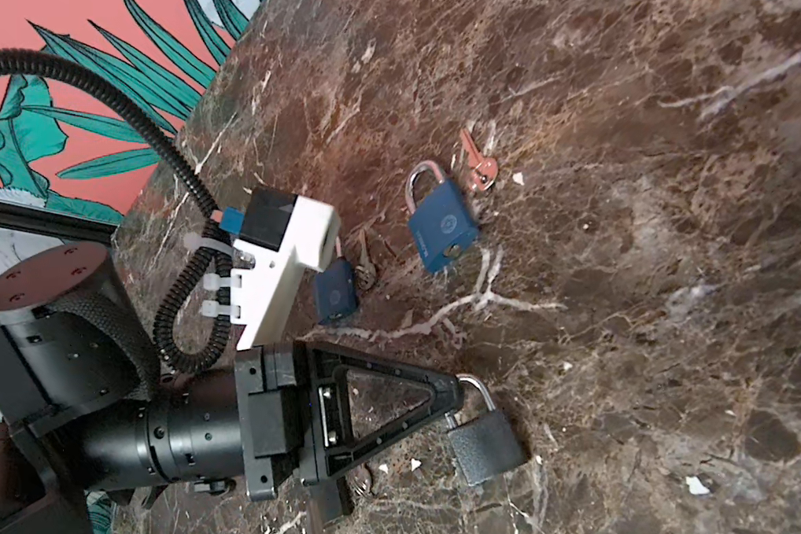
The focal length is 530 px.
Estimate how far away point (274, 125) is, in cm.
49.6
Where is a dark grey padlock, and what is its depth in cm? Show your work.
Location: (483, 441)
Opposite edges: (449, 440), (504, 413)
Size in the image = √((504 - 449)² + (440 - 413)²) = 61 px
Actual size ≈ 3.1 cm
Distance from the camera = focal length × actual size / size in the image = 530 × 3.1 / 61 = 26.9 cm
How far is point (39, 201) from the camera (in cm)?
86.5
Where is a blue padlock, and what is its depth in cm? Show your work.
Location: (441, 225)
Opposite edges: (409, 226), (463, 201)
Size in the image = √((463 - 409)² + (226 - 201)²) = 60 px
Actual size ≈ 3.5 cm
Distance from the camera = focal length × actual size / size in the image = 530 × 3.5 / 60 = 30.9 cm
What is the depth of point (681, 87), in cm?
22.1
